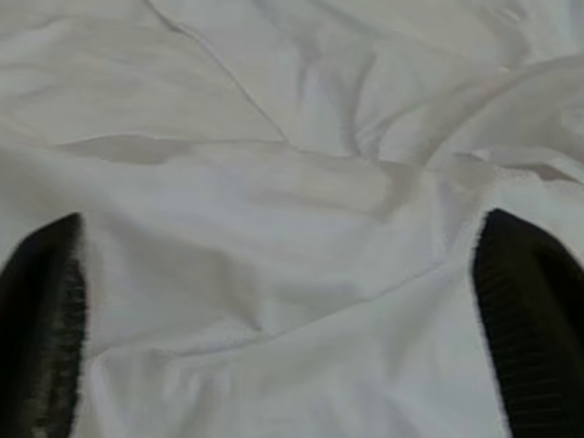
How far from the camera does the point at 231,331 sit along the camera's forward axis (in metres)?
0.40

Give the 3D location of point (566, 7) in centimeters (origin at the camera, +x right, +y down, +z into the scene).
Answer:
(29.3, -22.7, 104.8)

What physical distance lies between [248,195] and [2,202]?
0.359ft

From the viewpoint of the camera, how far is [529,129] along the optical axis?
0.73 metres

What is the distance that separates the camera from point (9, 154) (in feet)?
1.20

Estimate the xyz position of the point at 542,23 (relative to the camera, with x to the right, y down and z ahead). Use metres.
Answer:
(0.259, -0.204, 1.014)

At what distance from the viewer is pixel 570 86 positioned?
739 mm

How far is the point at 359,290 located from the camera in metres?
0.44

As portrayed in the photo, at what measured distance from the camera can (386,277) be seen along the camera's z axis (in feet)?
1.47

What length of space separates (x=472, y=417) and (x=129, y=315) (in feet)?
0.58

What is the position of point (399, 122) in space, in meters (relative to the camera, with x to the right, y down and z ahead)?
(0.079, -0.073, 0.725)

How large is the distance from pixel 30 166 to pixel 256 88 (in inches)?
15.93

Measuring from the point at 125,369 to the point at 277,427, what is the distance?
0.07 metres

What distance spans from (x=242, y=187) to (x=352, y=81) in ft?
1.23

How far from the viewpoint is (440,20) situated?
0.94 m

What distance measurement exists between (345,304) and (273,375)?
48 mm

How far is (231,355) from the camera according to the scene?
41.0cm

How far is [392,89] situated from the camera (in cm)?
77.6
